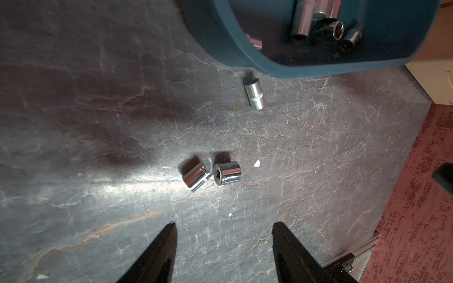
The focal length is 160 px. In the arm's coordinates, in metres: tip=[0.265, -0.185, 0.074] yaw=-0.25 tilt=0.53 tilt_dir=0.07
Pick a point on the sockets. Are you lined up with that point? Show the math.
Sockets: at (226, 172)
Going straight down, the gripper lands at: (197, 187)
Offset right in the image ~ 0.028 m
Offset up in the image ~ 0.007 m
Image right, in the arm's axes = (cos(yaw), sin(yaw)) = (cos(-0.25), sin(-0.25)) = (0.969, -0.247)
Image up, in the arm's axes = (-sin(yaw), cos(yaw)) = (0.247, 0.969)
Move = offset right * image right + offset up * image up = 0.028 * (0.969, -0.247) + 0.007 * (0.247, 0.969) = (0.029, 0.000) m
Target = tip + move = (0.265, -0.185) + (0.029, 0.000) = (0.294, -0.185) m
Length of the move = sqrt(0.029**2 + 0.000**2) = 0.029 m
Lined up (within 0.02 m)? 0.029 >= 0.02, so no
